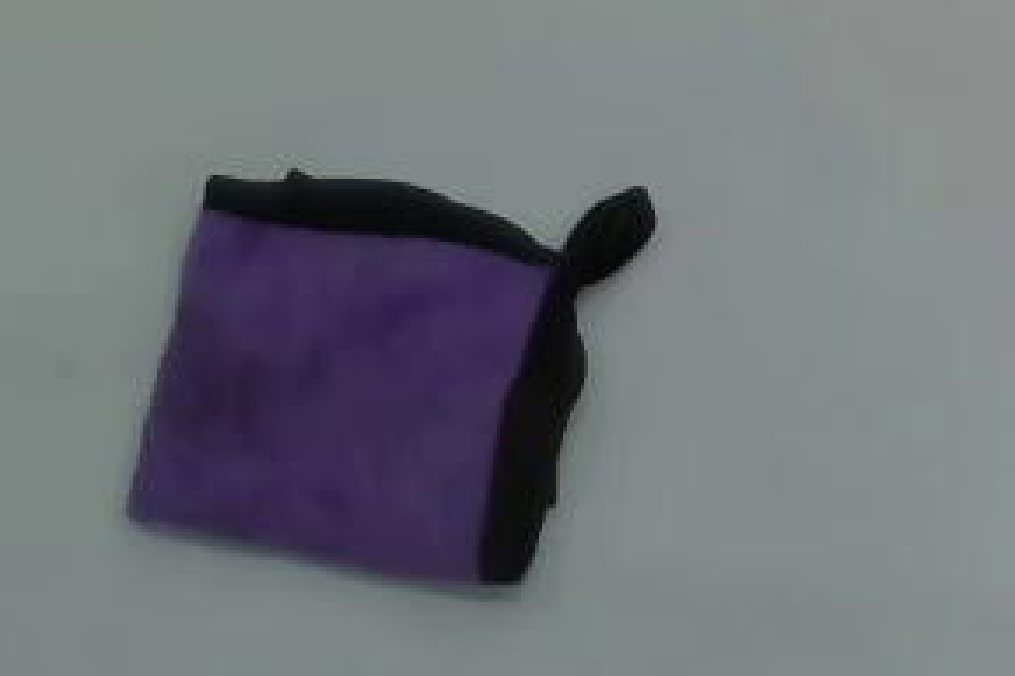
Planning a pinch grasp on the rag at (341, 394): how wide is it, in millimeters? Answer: It's about 116 mm across.
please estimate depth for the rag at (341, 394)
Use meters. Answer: That's 0.582 m.
